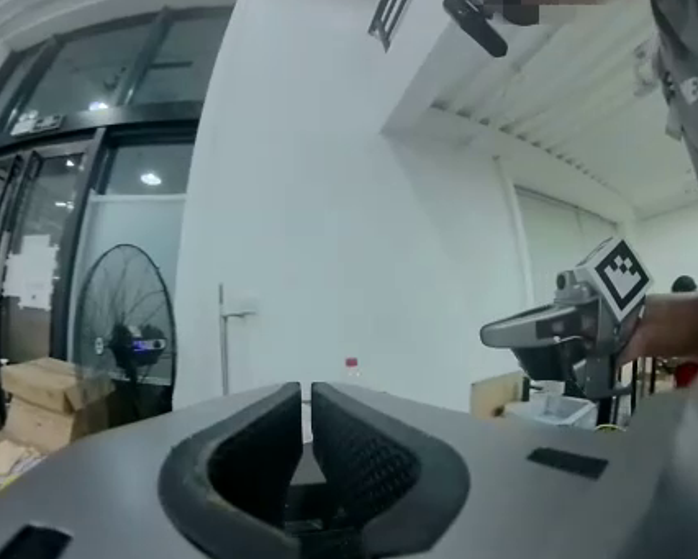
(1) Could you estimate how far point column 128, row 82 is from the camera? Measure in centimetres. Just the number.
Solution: 129.8
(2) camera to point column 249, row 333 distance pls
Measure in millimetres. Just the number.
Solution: 1123
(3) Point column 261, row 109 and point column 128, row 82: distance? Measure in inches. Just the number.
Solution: 62.6
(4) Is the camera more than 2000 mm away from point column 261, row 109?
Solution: No.
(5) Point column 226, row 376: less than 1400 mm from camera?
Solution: Yes.
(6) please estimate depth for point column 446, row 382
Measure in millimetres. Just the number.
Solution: 1461
